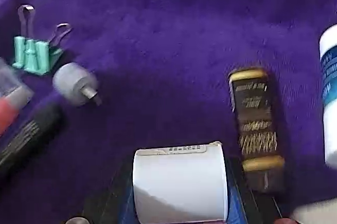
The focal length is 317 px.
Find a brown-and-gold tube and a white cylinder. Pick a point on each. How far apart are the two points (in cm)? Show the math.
Brown-and-gold tube: pixel (255, 126), depth ≈ 16.4 cm
White cylinder: pixel (179, 185), depth ≈ 9.9 cm
Offset across the image ≈ 4.1 cm
Depth offset = 16.4 - 9.9 = 6.5 cm
Distance = sqrt(offset across the image^2 + depth offset^2) = sqrt(4.1^2 + 6.5^2) = 7.7 cm
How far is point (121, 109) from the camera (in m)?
0.200
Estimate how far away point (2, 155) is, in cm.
18.5
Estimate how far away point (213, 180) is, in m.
0.098
